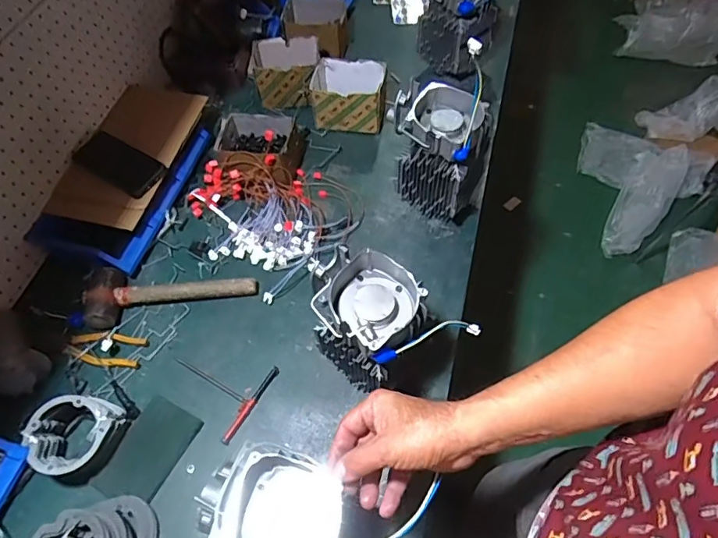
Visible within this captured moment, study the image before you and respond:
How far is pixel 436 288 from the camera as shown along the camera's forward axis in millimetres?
834

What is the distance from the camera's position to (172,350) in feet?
2.601

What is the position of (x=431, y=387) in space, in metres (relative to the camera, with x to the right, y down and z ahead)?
(0.110, 0.182, 0.750)

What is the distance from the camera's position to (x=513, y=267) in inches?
66.49

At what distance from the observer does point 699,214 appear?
5.586 ft

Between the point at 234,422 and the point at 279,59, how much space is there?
757mm

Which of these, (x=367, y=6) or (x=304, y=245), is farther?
(x=367, y=6)

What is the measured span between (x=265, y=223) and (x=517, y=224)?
45.86 inches

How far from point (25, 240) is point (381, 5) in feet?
3.155

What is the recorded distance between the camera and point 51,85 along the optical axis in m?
0.814

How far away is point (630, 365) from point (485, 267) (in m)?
1.332

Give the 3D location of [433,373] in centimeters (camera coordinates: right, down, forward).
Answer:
(11.5, 16.0, 75.6)

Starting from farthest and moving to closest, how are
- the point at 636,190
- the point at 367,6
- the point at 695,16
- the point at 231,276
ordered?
1. the point at 695,16
2. the point at 636,190
3. the point at 367,6
4. the point at 231,276

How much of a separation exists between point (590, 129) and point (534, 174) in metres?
0.317

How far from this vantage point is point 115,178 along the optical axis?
0.860 meters

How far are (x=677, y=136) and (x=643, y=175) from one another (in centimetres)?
33.6

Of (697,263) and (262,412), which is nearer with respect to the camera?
(262,412)

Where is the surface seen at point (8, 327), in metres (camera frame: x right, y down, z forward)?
(-0.549, 0.091, 0.768)

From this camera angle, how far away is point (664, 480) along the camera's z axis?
26.4cm

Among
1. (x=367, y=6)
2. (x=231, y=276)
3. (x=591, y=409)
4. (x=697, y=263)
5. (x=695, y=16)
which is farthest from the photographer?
(x=695, y=16)

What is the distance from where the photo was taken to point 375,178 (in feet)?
3.172

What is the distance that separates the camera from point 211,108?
40.46 inches
